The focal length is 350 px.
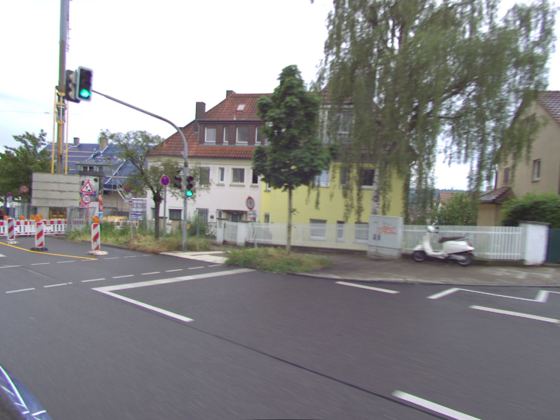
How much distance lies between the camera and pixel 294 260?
9885mm

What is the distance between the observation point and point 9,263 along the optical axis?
1148cm

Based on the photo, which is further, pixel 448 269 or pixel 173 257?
pixel 173 257

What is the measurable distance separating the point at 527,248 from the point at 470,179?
3.56 m

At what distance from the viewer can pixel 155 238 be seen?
15635 millimetres

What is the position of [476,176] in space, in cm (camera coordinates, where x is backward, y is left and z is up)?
(-1285, -733, 121)

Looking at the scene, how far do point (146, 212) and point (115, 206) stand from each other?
10.3 meters

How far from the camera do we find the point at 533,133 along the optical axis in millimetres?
12811

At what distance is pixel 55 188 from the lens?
85.3 feet

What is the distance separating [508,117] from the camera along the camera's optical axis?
10.4 meters

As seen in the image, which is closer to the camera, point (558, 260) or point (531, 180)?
point (558, 260)

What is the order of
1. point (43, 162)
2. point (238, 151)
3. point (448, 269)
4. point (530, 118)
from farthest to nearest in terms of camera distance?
point (43, 162)
point (238, 151)
point (530, 118)
point (448, 269)

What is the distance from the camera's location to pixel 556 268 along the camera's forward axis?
994 cm

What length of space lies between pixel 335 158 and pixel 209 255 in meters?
6.03

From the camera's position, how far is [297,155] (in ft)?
31.4

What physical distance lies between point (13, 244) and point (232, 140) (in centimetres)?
1431

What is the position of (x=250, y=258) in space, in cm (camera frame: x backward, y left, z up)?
(-1060, 88, -142)

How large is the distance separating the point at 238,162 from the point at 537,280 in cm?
1951

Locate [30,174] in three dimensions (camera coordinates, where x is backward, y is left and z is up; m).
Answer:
(-30.56, 21.44, 2.99)

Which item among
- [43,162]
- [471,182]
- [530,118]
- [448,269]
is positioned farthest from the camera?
[43,162]

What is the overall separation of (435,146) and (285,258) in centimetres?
530

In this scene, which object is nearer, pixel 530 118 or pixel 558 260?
pixel 558 260

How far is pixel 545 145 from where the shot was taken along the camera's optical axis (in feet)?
54.1
